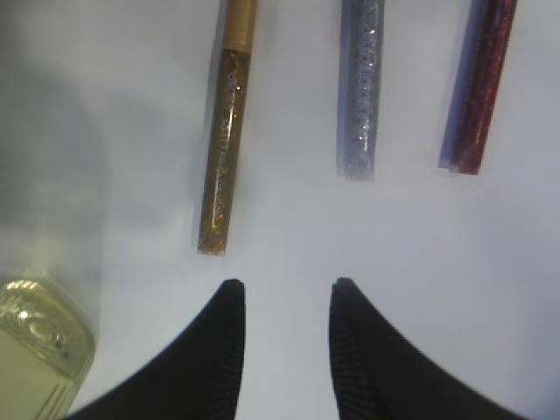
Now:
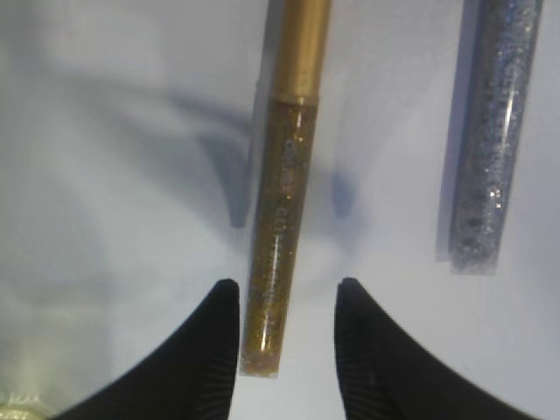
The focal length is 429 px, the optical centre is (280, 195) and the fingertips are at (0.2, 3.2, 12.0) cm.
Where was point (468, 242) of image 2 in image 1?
[352, 155]
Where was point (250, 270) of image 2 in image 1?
[206, 167]
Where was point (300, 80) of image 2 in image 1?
[239, 35]
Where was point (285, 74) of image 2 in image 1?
[230, 32]
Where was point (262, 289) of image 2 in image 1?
[213, 180]
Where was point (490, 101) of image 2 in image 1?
[357, 56]
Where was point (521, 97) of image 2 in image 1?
[376, 54]
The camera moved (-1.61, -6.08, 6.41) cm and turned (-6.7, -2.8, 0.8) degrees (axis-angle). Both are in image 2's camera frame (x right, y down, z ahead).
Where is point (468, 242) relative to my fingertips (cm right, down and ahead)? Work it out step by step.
Same point in image 1: (352, 155)
Lens distortion: small
Corrected for the turn = (352, 155) rotated by (6.7, 2.8, -0.8) degrees = (374, 102)
Shift in y = 102 − 242 = -140 px
Pixels from centre = 102 − 195 = -93 px
Depth = (focal length × move down − pixels from centre × move ahead) ÷ shift = (429 × (-6.08) − (-93) × 6.41) ÷ (-140) = (-2608.32 − (-596.13)) ÷ (-140) = -2012.19 ÷ (-140) = 14.4 cm
Right of the camera = (x − centre x) × depth ÷ focal length = (468 − 280) × 14.4 ÷ 429 = 6.3 cm
Down from the camera = (y − centre y) × depth ÷ focal length = (242 − 195) × 14.4 ÷ 429 = 1.6 cm
Offset = (right, down, depth) − fingertips = (6.3, 1.6, 14.4) − (0.2, 3.2, 12.0) = (6.1, -1.6, 2.4) cm
Between the fingers? no
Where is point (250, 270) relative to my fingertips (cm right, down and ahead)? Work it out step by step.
Same point in image 1: (206, 167)
Lens distortion: small
Corrected for the turn = (206, 167) rotated by (6.7, 2.8, -0.8) degrees = (226, 117)
Shift in y = 117 − 270 = -153 px
Pixels from centre = 117 − 195 = -78 px
Depth = (focal length × move down − pixels from centre × move ahead) ÷ shift = (429 × (-6.08) − (-78) × 6.41) ÷ (-153) = (-2608.32 − (-499.98)) ÷ (-153) = -2108.34 ÷ (-153) = 13.8 cm
Right of the camera = (x − centre x) × depth ÷ focal length = (250 − 280) × 13.8 ÷ 429 = -1.0 cm
Down from the camera = (y − centre y) × depth ÷ focal length = (270 − 195) × 13.8 ÷ 429 = 2.4 cm
Offset = (right, down, depth) − fingertips = (-1.0, 2.4, 13.8) − (0.2, 3.2, 12.0) = (-1.2, -0.8, 1.8) cm
Between the fingers? no
